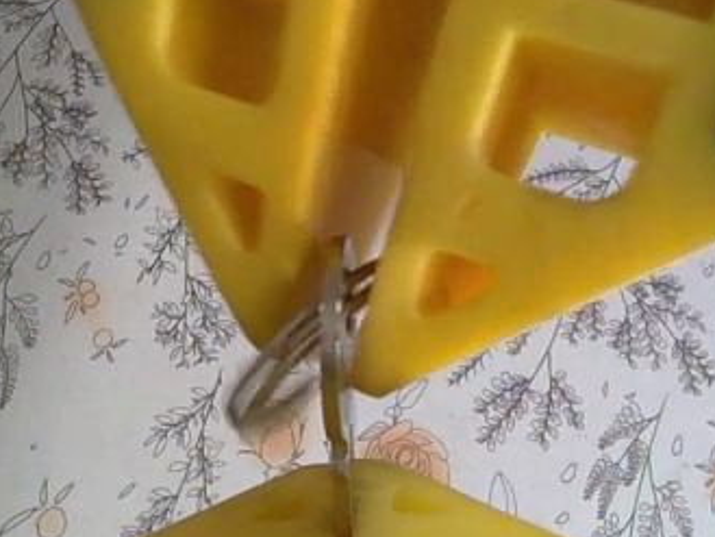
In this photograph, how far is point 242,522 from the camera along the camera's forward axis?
7.9 centimetres

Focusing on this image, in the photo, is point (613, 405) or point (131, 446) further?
point (613, 405)

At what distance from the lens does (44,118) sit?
269 mm

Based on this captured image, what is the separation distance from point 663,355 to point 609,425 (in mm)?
31

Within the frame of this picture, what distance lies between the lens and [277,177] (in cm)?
6.7

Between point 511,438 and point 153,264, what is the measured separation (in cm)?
12.1

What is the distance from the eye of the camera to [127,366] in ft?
0.819

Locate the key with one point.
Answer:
(337, 405)

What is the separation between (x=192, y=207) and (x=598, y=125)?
1.35 inches

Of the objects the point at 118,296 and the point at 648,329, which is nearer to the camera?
the point at 118,296

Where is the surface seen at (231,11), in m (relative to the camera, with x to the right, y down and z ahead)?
(-0.011, -0.022, 0.071)

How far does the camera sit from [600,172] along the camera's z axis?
0.294 m

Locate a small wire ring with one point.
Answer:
[266, 385]

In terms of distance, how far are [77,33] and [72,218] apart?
0.068 meters

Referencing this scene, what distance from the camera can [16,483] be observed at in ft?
0.772

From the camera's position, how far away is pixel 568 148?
29.5cm

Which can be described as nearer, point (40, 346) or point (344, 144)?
point (344, 144)

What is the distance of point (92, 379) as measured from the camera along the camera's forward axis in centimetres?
24.7

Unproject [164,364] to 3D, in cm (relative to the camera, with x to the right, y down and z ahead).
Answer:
(-5.7, 2.8, 25.1)
